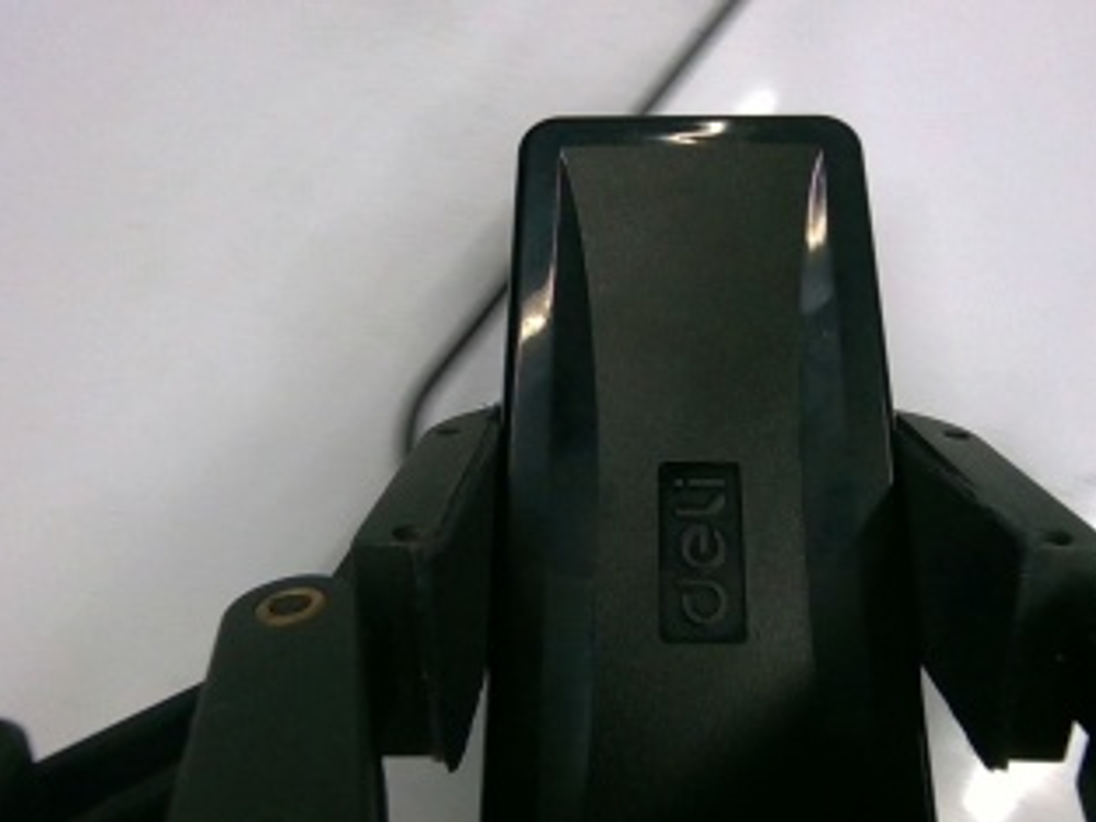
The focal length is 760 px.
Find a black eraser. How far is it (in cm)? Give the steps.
Pixel: (698, 473)
Edges: (505, 477), (891, 477)
Size in pixels = 891 - 505 = 386 px
Actual size ≈ 4.2 cm
Distance from the camera = focal length × actual size / size in pixels = 760 × 4.2 / 386 = 8.3 cm
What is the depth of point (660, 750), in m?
0.07
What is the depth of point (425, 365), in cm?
13.4
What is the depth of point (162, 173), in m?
0.15
